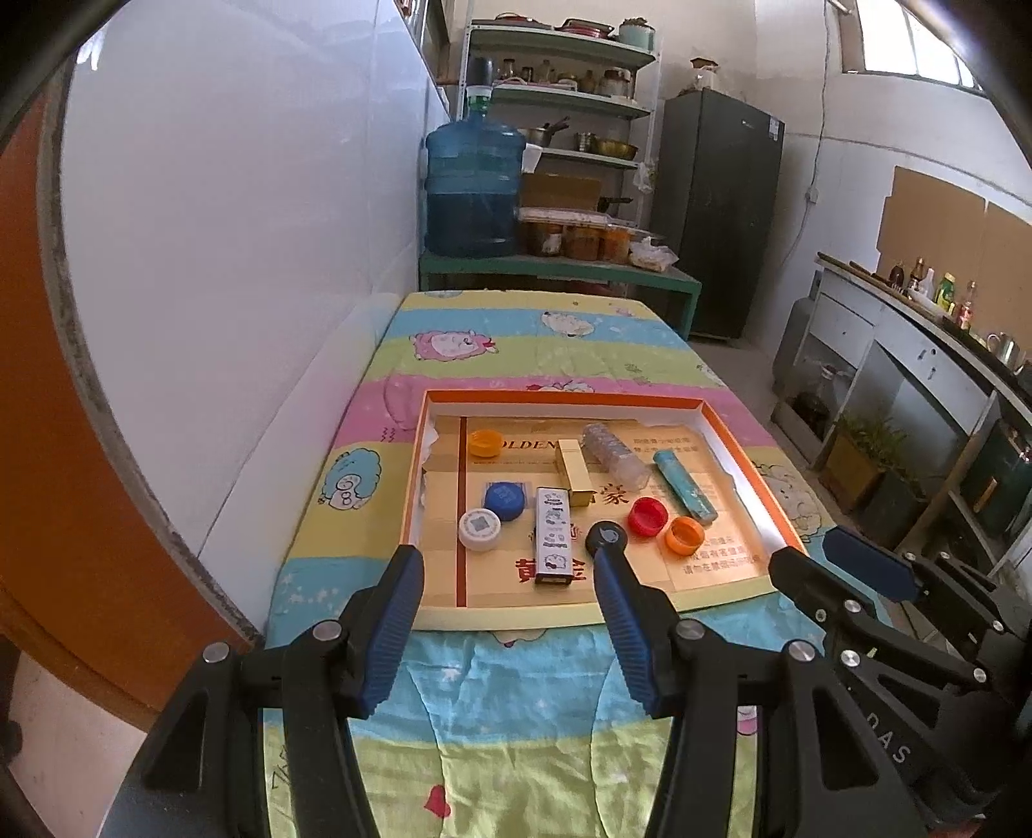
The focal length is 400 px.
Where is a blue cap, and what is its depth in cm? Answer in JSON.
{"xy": [507, 499], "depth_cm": 28.9}
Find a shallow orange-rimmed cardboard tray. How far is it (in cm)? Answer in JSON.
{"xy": [471, 592], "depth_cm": 24.6}
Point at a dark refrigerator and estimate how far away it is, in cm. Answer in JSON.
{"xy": [718, 146], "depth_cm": 135.7}
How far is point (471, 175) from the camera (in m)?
0.845
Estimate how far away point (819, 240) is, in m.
1.419
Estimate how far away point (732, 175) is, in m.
1.455
